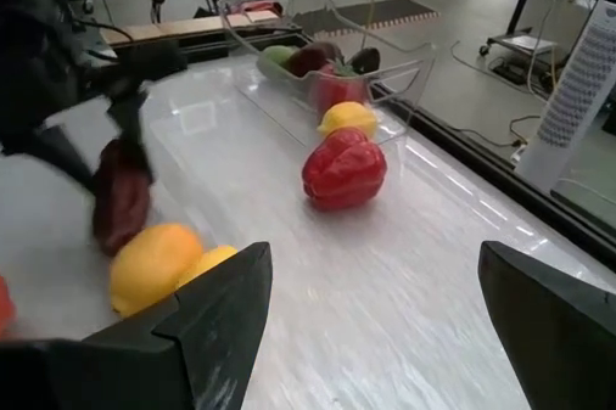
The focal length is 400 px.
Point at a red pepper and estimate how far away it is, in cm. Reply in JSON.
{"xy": [343, 170], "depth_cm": 35.6}
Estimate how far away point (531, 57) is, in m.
3.037
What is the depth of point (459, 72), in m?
2.992
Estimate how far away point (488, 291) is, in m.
0.101
